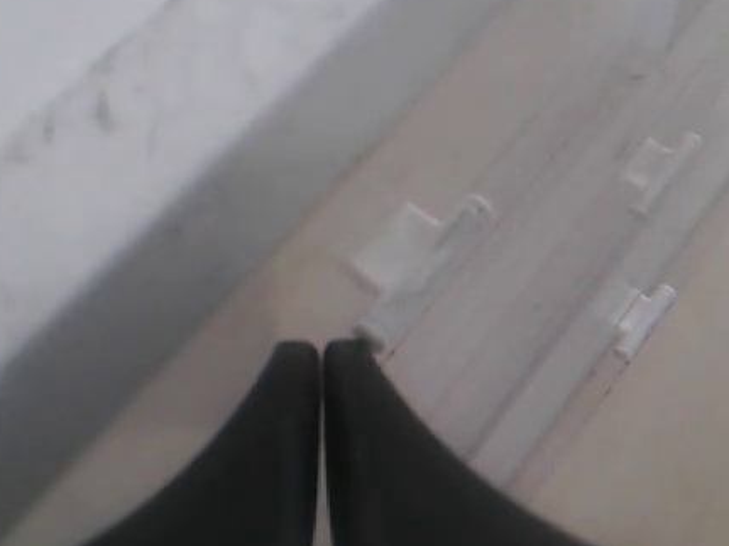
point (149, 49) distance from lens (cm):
7.9
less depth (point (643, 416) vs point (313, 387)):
point (313, 387)
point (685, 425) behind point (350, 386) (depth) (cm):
20.1
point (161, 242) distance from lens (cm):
7.7
